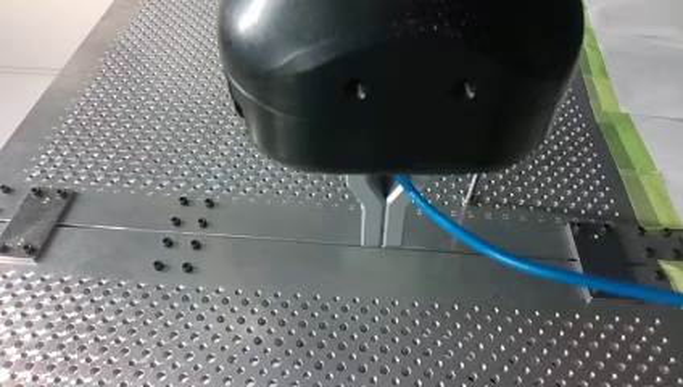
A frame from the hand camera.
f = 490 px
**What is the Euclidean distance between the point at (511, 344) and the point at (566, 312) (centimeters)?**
Approximately 7.2 cm

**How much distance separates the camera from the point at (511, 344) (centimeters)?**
Approximately 46.8 cm

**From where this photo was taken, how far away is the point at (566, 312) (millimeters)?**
Approximately 492 mm

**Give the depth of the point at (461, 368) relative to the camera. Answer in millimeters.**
Approximately 453 mm

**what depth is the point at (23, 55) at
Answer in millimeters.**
Approximately 1809 mm

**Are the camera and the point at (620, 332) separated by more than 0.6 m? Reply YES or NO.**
NO

